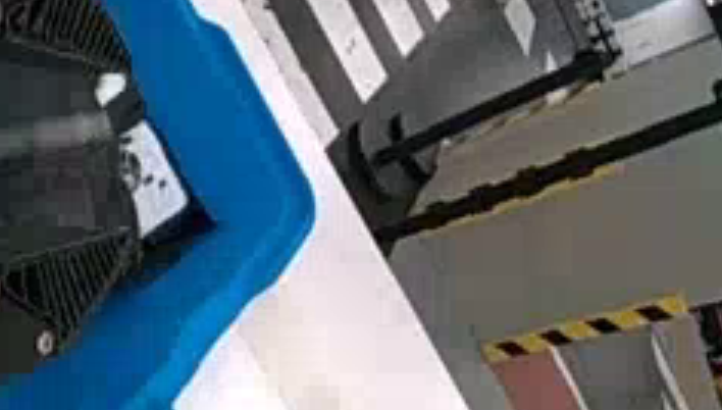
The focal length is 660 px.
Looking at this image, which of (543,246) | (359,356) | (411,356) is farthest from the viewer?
(543,246)

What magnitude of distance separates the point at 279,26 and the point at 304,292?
1.92 m

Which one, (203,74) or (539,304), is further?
(539,304)

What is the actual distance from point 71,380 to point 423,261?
2.38 m

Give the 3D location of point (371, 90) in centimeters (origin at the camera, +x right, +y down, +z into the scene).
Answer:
(4.2, -48.6, 277.1)

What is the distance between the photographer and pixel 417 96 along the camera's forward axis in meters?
3.28

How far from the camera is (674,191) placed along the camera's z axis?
2295mm

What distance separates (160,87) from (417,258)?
7.466ft

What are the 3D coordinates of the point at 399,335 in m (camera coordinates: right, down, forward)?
(0.031, 0.109, 0.570)

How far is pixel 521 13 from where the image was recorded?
7.08 metres

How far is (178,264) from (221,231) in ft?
0.12

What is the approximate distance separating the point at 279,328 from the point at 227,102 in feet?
0.54

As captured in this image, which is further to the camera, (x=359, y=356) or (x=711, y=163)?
(x=711, y=163)

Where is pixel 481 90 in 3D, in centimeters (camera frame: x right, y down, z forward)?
(81.1, -77.9, 445.4)

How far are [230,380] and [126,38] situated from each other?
0.650ft

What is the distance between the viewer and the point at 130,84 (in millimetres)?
297

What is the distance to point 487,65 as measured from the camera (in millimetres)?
4922

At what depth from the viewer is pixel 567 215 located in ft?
8.01

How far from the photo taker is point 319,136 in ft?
7.28

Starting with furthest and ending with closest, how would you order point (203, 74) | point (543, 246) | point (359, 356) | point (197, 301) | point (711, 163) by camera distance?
point (543, 246), point (711, 163), point (359, 356), point (203, 74), point (197, 301)

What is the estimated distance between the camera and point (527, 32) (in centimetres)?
712.8

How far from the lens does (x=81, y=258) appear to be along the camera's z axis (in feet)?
0.53

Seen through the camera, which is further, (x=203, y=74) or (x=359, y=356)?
(x=359, y=356)
